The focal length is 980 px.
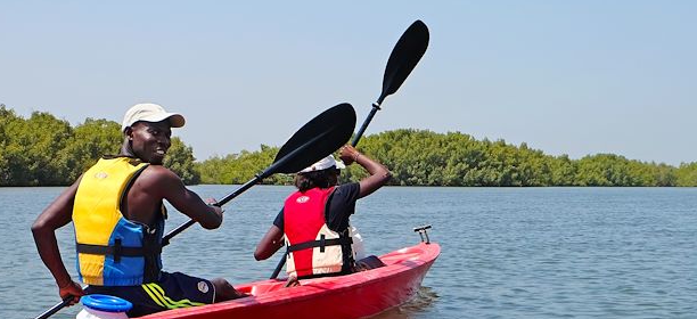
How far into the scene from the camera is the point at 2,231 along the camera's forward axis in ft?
70.6

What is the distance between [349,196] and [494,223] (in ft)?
66.7

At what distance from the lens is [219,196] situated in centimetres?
5616

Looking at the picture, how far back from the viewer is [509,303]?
35.4 ft

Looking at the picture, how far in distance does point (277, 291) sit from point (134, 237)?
7.64 ft

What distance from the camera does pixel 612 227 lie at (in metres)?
26.3

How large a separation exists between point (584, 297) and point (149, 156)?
270 inches

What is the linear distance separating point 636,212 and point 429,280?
86.4ft

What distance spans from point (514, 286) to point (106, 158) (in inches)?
296

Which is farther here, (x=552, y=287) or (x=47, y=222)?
(x=552, y=287)

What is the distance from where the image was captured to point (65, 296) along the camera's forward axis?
6.47 m

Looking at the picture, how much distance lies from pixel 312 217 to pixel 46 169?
67.1 m

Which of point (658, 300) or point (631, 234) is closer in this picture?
point (658, 300)

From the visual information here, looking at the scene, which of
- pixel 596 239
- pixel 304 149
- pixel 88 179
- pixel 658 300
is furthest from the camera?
pixel 596 239

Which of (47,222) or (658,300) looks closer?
(47,222)

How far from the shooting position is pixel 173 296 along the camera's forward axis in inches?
263

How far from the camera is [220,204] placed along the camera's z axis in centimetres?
697

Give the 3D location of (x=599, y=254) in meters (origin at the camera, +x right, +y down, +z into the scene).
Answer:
(4.48, 1.70, 17.38)

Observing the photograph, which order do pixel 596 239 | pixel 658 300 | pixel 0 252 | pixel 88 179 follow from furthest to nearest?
1. pixel 596 239
2. pixel 0 252
3. pixel 658 300
4. pixel 88 179

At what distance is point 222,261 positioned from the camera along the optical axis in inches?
620

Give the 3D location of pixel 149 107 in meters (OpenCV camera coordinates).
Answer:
(-1.21, -0.32, 5.97)

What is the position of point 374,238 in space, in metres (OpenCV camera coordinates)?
(0.56, 1.73, 21.27)

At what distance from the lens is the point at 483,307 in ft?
34.7
